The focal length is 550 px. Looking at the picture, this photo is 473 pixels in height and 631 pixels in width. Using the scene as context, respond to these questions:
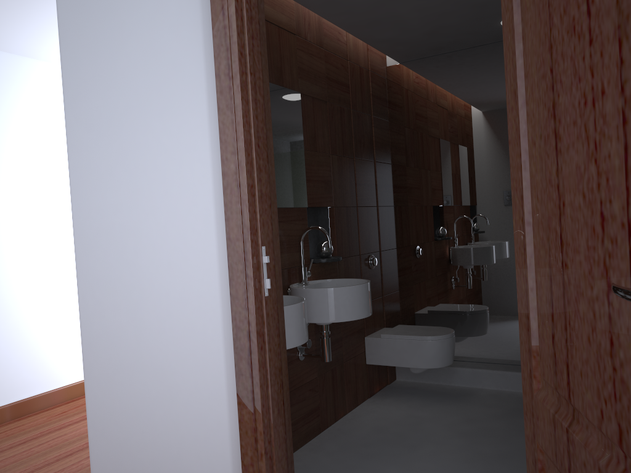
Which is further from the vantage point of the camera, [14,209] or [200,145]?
[14,209]

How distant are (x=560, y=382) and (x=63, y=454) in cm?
290

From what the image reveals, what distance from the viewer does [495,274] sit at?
3755 mm

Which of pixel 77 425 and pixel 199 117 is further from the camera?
pixel 77 425

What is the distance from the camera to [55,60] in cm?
394

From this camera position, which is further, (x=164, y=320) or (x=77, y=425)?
(x=77, y=425)

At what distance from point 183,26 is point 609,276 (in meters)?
1.37

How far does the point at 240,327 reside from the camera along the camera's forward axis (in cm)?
149

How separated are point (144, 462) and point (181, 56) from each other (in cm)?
130

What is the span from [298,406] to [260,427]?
1.45 meters

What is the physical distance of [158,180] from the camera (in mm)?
1693

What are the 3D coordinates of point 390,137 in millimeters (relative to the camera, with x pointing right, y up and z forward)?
(561, 741, 4095)

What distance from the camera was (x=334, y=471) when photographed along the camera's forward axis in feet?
8.49

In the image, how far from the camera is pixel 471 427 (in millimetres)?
3013

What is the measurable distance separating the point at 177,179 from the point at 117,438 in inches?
36.2

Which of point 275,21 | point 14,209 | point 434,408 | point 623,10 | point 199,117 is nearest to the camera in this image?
point 623,10

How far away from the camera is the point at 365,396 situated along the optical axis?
11.7 ft

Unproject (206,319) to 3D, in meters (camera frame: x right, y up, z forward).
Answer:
(-0.32, -0.25, 1.62)

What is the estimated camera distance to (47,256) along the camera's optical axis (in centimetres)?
391

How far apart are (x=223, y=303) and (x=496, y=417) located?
7.21 ft

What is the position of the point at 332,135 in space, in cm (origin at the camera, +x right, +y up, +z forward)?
(10, 61, 333)

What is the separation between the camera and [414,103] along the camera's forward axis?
3984 millimetres

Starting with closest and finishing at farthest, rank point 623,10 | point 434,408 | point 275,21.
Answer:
point 623,10
point 275,21
point 434,408
